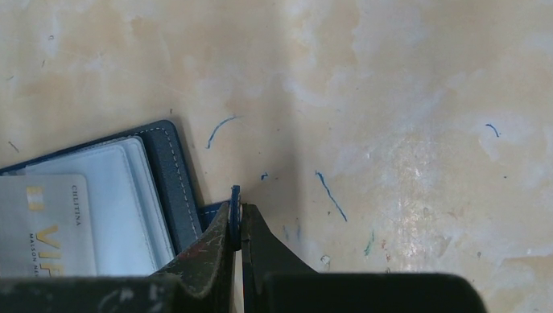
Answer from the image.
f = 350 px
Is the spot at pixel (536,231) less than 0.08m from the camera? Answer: nope
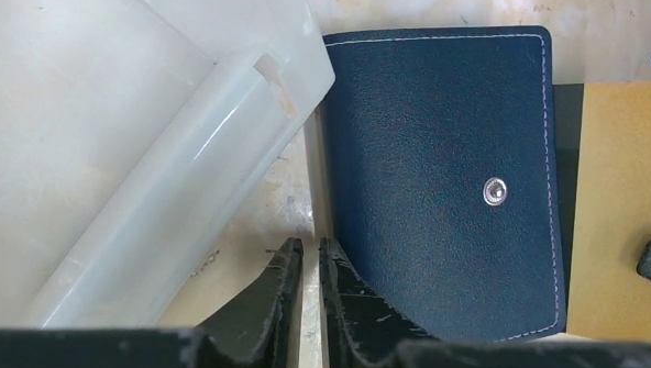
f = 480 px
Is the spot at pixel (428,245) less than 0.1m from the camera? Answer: nope
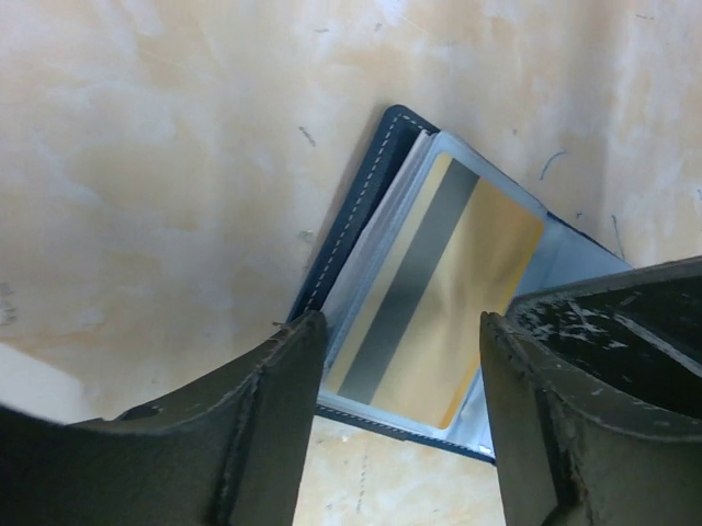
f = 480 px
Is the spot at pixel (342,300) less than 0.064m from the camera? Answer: nope
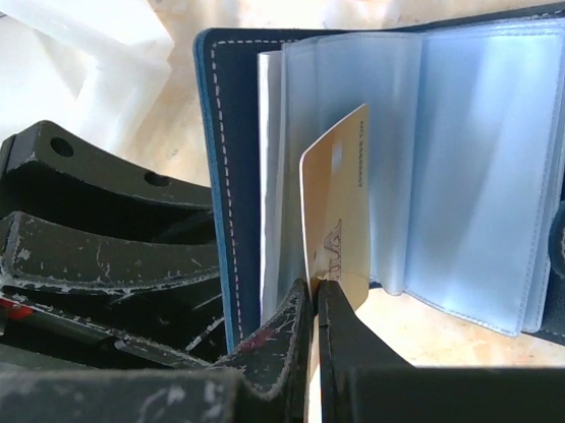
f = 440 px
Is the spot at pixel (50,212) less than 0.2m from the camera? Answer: yep
